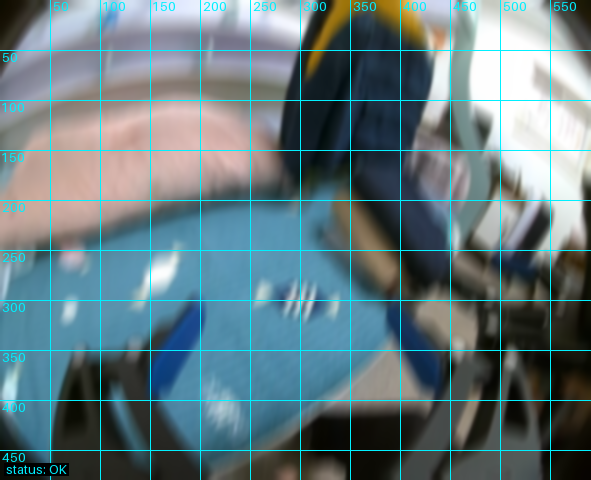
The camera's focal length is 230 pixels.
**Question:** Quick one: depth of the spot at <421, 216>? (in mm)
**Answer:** 523

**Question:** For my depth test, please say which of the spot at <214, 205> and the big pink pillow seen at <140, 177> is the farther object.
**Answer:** spot at <214, 205>

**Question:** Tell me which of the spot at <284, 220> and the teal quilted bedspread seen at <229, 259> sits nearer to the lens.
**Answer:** teal quilted bedspread seen at <229, 259>

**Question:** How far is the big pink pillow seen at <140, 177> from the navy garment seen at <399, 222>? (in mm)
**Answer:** 674

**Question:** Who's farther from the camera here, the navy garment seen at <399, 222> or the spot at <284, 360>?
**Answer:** navy garment seen at <399, 222>

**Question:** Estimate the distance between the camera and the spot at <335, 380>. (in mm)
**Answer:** 342

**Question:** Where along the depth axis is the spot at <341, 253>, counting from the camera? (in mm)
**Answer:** 587

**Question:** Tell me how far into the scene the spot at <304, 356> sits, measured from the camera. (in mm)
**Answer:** 374

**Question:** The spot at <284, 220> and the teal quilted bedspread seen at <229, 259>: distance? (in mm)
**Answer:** 236

